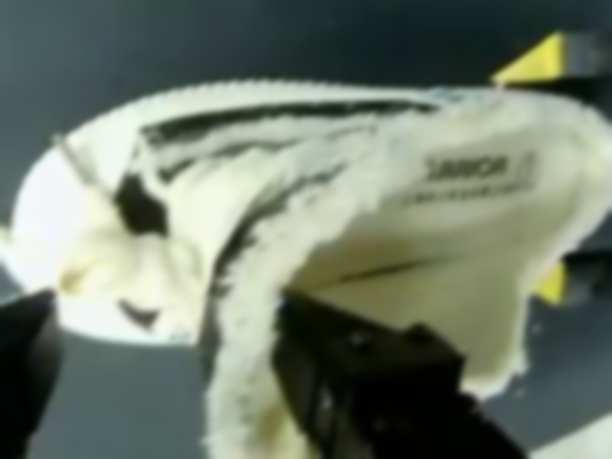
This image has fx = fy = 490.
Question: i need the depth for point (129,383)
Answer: ~9 inches

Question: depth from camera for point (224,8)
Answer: ~8 inches

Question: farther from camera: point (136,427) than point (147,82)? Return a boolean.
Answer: True

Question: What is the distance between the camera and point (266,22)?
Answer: ~8 inches

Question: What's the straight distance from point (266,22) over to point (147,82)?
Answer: ~2 inches

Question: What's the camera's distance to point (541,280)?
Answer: ~8 inches

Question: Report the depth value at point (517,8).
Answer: ~9 inches

